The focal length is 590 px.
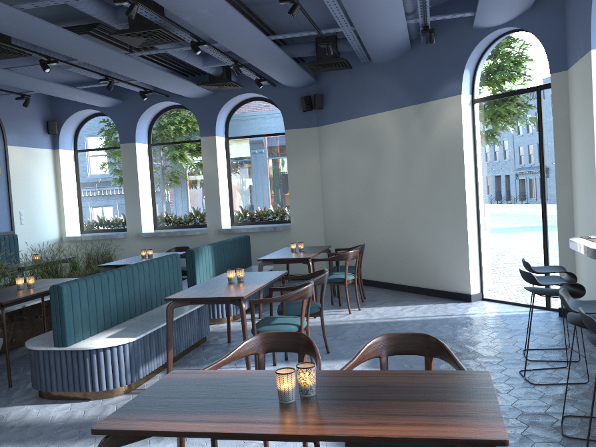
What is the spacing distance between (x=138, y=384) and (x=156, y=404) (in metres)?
2.87

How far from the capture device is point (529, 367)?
4850 millimetres

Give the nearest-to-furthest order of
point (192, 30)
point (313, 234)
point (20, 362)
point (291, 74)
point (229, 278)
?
point (229, 278) < point (20, 362) < point (192, 30) < point (291, 74) < point (313, 234)

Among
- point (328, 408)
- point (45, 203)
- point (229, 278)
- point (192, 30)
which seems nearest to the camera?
point (328, 408)

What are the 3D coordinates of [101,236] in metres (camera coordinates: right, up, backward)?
(-3.66, -0.25, -11.07)

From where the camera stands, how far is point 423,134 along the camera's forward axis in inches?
320

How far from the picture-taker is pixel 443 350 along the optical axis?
2.93 meters

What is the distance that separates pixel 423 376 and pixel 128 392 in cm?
319

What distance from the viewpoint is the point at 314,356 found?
307 centimetres

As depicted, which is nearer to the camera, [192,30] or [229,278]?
[229,278]

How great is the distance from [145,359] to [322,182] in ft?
19.1

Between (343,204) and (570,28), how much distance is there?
4682 millimetres

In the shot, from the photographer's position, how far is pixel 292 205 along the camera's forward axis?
34.5 feet

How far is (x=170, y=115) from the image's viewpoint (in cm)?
1146

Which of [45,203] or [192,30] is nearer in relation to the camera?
[192,30]

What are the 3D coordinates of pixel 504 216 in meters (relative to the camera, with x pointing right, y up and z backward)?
(2.58, 0.08, -7.33)

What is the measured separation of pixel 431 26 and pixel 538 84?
1782 mm

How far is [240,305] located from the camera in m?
4.80

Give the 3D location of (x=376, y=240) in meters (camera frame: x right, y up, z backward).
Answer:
(1.22, -0.27, -9.19)

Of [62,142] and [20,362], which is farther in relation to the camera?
[62,142]

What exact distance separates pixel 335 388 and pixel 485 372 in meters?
0.65

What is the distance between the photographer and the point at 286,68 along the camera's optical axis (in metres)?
8.73

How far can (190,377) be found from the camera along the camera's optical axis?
106 inches
